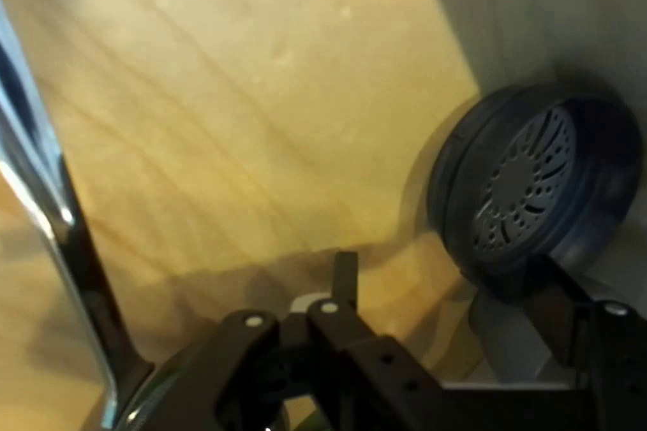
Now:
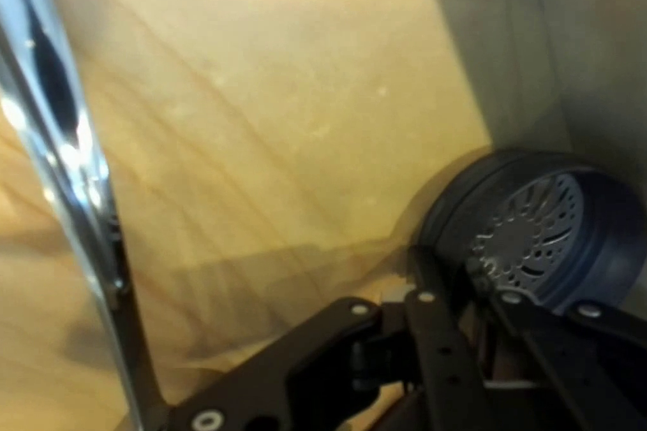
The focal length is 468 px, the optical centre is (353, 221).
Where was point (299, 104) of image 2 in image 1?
[258, 28]
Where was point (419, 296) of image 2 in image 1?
on the gripper
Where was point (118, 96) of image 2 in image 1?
[50, 16]
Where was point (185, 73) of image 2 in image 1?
out of view
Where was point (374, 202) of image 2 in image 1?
[353, 142]
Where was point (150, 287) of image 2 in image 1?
[116, 240]
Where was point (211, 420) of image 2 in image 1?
on the gripper
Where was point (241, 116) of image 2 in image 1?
[194, 41]
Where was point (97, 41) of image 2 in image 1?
out of view
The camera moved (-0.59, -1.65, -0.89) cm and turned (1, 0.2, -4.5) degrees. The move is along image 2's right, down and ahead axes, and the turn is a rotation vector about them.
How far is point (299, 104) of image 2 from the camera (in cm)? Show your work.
Match in image 1: (258, 28)
Lens distortion: small
Corrected for the turn = (258, 28) rotated by (-1, -0.2, 4.5) degrees = (272, 31)
Shift in y = 31 − 104 = -73 px
Pixels from centre = 31 − 221 = -190 px
Depth = (focal length × move down − pixels from centre × move ahead) ÷ shift = (468 × (-1.65) − (-190) × (-0.89)) ÷ (-73) = (-772.2 − 169.1) ÷ (-73) = -941.3 ÷ (-73) = 12.9 cm
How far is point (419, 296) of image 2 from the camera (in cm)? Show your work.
Match in image 1: it moves with the camera, so can't triangulate
Depth by eye ≈ 12.6 cm
